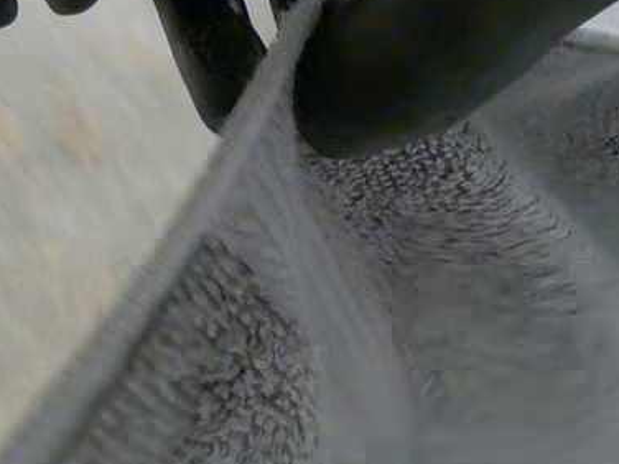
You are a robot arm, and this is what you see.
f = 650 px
Pixel 173,142 is at a depth of 55.6 cm.
From the lens, pixel 0,112 is about 51.9 cm away.
Measured from the camera, pixel 65,132 is 53.2 cm away.
Looking through the camera, pixel 20,244 is about 51.7 cm away.
Pixel 20,244 and pixel 0,112 sit about 11.2 cm from each other.
The distance between the lens and pixel 116,211 is 53.9 cm.
The vector from pixel 116,211 to pixel 30,50 has a length of 15.7 cm.
